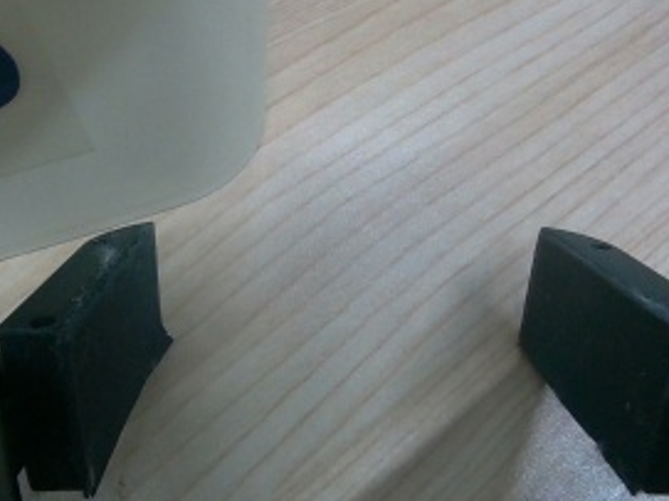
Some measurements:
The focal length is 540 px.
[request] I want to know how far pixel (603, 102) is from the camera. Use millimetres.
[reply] Somewhere near 136 millimetres.
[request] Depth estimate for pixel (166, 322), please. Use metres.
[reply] Around 0.102 metres.
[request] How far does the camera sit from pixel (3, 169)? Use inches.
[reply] 3.2 inches or so.
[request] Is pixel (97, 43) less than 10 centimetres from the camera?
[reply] Yes
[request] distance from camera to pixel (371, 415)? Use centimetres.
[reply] It's about 9.8 centimetres away.
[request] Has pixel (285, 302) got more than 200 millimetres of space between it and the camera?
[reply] No
